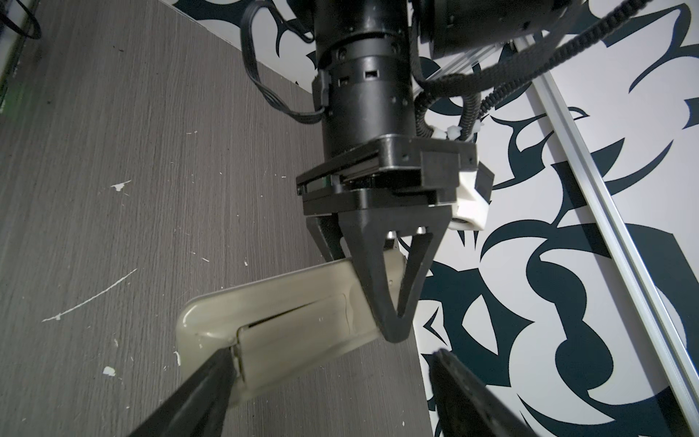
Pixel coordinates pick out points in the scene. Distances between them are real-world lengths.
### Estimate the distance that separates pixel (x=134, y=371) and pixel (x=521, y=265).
669mm.

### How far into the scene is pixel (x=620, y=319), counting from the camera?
415mm.

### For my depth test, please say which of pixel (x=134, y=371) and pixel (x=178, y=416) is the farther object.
Pixel (x=134, y=371).

